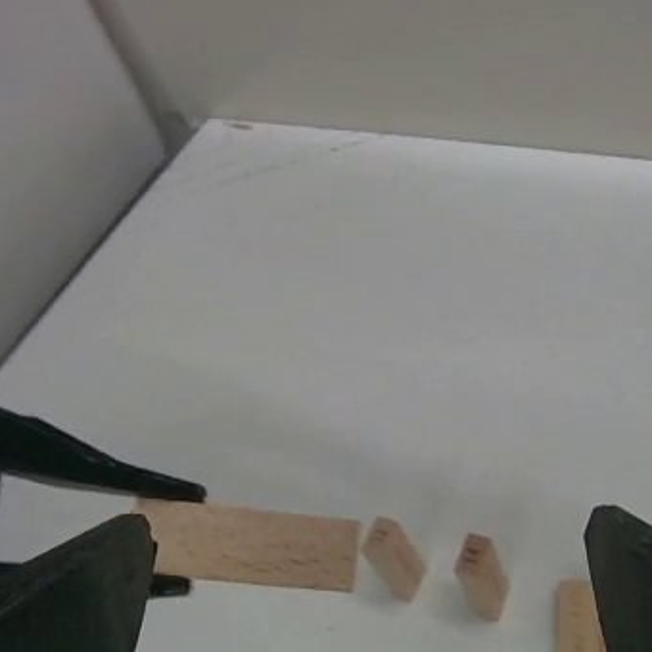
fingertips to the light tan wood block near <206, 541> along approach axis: 5.1 cm
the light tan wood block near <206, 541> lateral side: Left
